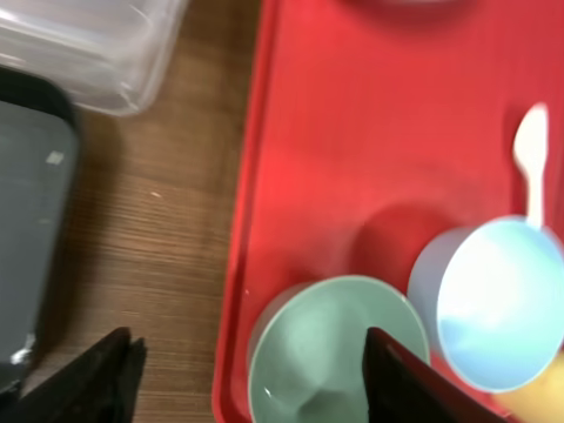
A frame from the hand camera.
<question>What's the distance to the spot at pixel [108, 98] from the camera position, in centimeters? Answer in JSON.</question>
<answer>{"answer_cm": 21.8}</answer>
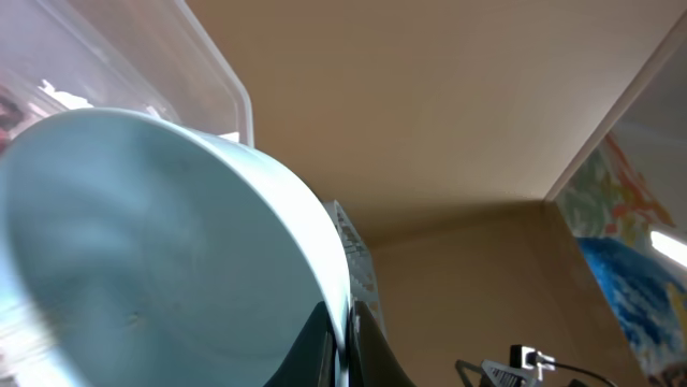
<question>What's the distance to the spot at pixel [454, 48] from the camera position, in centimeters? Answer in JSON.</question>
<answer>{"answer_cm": 55.3}</answer>
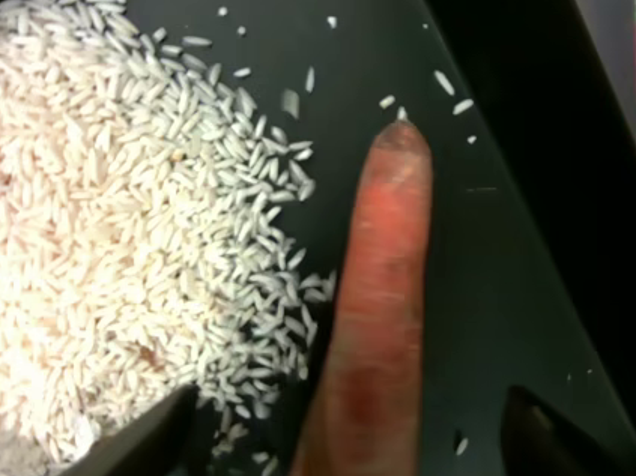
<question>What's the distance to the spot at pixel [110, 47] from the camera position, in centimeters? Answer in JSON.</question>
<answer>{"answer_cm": 12.7}</answer>
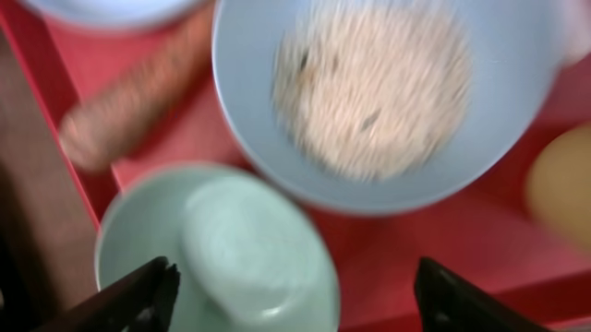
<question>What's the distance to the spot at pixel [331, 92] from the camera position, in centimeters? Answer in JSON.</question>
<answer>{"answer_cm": 13.8}</answer>
